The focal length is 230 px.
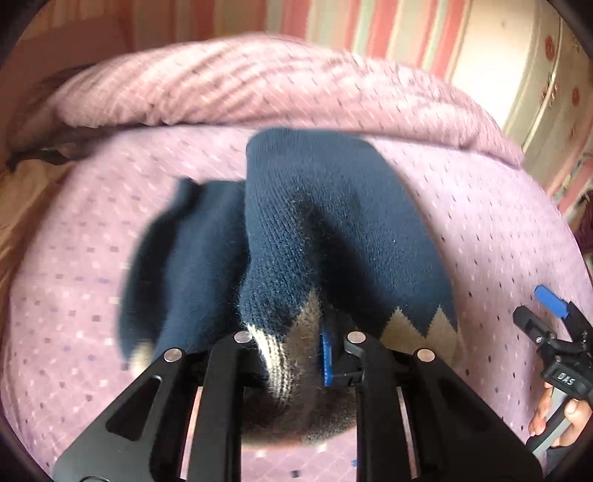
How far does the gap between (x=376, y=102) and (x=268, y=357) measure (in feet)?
1.84

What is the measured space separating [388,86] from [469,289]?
1.742 ft

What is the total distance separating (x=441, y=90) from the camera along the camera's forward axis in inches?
23.54

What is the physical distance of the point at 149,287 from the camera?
16.1 centimetres

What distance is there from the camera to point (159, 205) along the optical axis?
0.30m

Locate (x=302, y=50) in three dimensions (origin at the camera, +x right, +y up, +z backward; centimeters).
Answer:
(1.5, 47.8, -44.1)

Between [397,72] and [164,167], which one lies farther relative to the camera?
[397,72]

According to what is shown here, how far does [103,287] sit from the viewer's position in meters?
0.20

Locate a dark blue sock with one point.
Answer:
(315,230)

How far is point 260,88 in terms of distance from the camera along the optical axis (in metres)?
0.40

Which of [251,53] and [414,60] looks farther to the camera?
[414,60]

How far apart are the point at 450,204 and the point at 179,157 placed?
0.52m

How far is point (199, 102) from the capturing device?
38.4cm

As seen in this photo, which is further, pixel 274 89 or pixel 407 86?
pixel 407 86

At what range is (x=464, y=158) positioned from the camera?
0.54 meters

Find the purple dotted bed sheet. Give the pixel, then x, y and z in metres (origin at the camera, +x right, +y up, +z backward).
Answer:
(481,230), at (0.366, 0.016, -0.342)

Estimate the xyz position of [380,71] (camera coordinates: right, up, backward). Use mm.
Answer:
(256, 508, -526)

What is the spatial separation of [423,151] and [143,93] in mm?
683

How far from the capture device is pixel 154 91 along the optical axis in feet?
1.12
